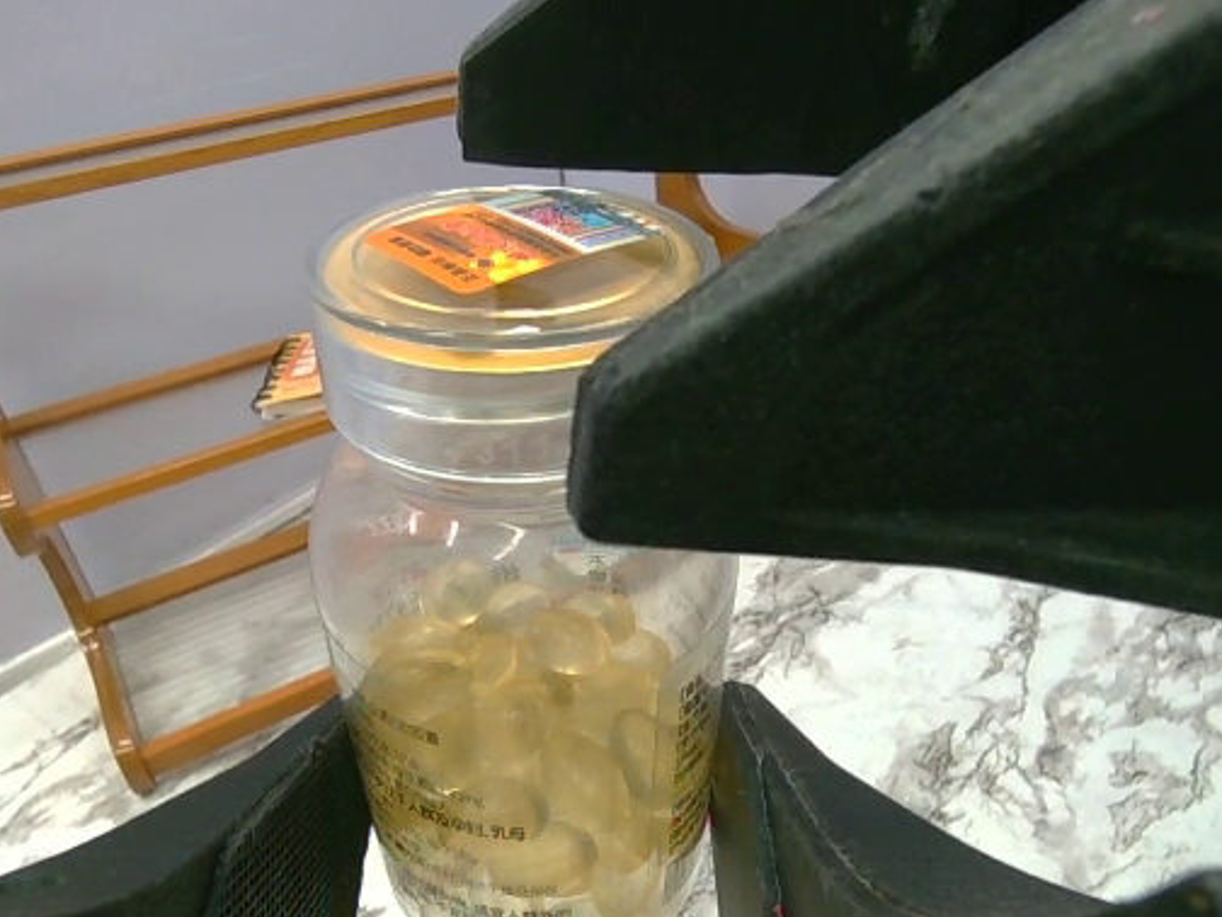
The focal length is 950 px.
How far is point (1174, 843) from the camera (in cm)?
43.4
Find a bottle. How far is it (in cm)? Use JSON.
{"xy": [529, 670], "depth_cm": 9.8}
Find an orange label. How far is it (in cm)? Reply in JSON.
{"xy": [471, 248], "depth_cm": 8.6}
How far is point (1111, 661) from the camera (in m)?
0.532
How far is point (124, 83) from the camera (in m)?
0.572
